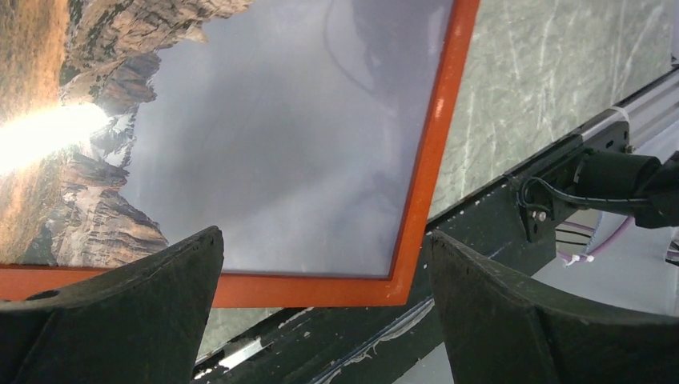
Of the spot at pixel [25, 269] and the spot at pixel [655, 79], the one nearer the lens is the spot at pixel [25, 269].
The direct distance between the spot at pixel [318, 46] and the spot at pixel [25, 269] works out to 201 mm.
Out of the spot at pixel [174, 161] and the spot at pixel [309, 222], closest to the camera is the spot at pixel [174, 161].
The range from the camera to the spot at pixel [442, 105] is 278 mm.
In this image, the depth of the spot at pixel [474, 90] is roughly 296 mm.
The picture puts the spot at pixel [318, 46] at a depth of 223 mm.
